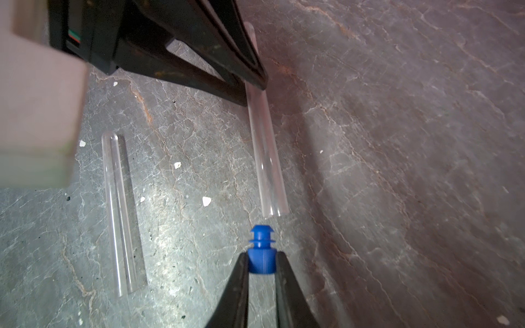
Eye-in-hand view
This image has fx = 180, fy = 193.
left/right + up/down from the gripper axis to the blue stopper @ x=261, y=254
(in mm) 0 millimeters right / 12 millimeters up.
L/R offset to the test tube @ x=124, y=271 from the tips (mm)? 117 millimeters left.
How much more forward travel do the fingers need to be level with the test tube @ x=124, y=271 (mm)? About 39 millimeters.
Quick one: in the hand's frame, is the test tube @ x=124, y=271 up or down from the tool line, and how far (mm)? 62 millimeters down.
